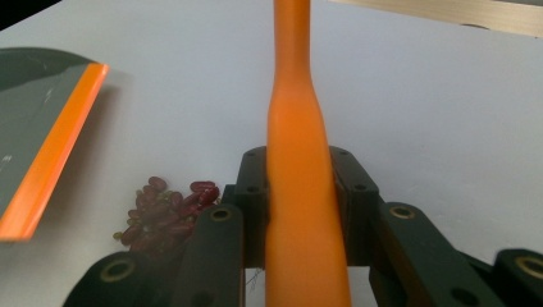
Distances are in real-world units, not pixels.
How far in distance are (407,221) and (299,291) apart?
0.100 ft

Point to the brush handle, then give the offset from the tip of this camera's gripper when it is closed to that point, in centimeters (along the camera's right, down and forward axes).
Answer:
[296,192], offset (-0.1, 0.5, -2.9)

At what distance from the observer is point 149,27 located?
1.117 ft

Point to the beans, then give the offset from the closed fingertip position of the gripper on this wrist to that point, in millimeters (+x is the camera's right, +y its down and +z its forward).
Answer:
(164,211), offset (-77, 31, 65)

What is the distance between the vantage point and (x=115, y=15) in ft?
1.224

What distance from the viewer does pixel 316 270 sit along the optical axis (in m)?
0.069

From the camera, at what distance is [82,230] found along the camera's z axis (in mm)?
178

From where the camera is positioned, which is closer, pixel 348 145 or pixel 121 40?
pixel 348 145

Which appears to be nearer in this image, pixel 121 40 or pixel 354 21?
pixel 354 21

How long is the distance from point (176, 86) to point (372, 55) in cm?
18.3

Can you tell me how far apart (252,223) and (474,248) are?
13.2 centimetres

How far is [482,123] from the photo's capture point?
19.2 centimetres

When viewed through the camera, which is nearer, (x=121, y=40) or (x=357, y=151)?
(x=357, y=151)

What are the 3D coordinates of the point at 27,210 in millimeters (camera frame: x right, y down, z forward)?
(-132, 31, 150)

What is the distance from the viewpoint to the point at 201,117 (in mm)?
230

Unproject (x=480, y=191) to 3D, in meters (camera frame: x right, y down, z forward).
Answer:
(0.124, 0.023, 0.163)

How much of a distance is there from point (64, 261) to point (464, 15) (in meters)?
0.429

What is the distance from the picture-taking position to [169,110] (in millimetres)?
240

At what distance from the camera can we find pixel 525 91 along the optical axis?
0.204 meters
